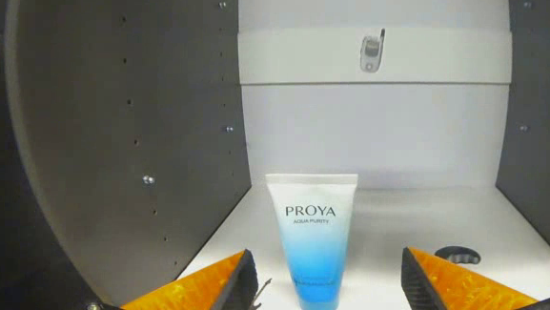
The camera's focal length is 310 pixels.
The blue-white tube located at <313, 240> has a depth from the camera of 171 mm.
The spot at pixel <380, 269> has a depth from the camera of 240 mm.
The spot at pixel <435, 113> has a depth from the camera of 330 mm.
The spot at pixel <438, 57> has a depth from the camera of 305 mm.
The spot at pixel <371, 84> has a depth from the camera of 340 mm.
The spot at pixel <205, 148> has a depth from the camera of 306 mm.
